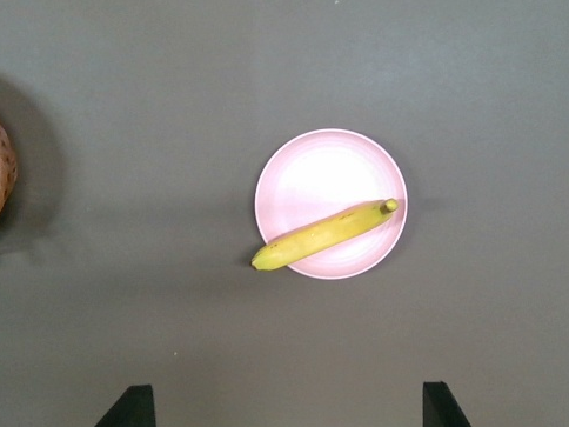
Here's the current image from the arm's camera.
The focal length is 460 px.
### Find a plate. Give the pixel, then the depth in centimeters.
323,171, 59.0 cm

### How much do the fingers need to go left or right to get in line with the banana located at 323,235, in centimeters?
2.1 cm to the right

